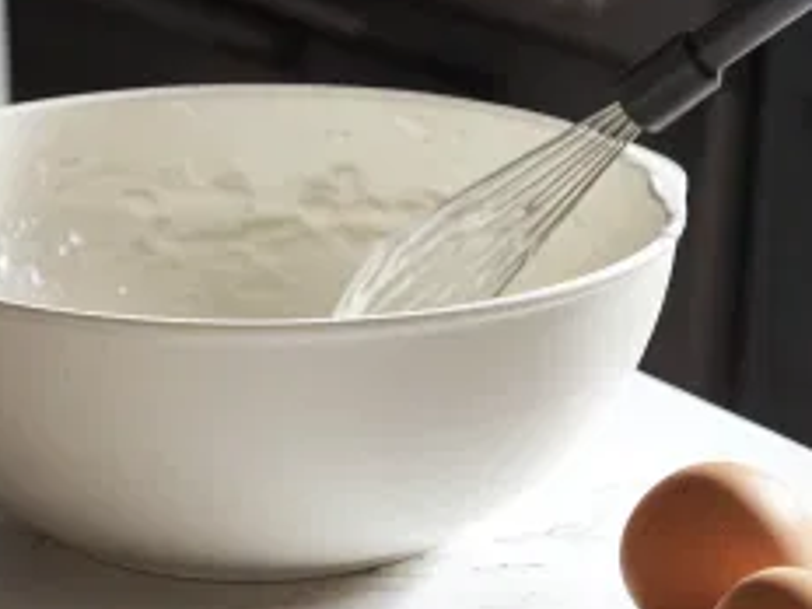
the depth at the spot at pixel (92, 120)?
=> The spot at pixel (92, 120) sits 1239 mm from the camera.
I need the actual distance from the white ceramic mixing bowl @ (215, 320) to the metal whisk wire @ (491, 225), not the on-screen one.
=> The straight-line distance between the white ceramic mixing bowl @ (215, 320) and the metal whisk wire @ (491, 225) is 129 mm.
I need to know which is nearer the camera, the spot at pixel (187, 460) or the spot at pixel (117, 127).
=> Of the spot at pixel (187, 460) and the spot at pixel (117, 127), the shallower in depth is the spot at pixel (187, 460).
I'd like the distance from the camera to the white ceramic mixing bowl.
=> The depth at the white ceramic mixing bowl is 1076 mm.
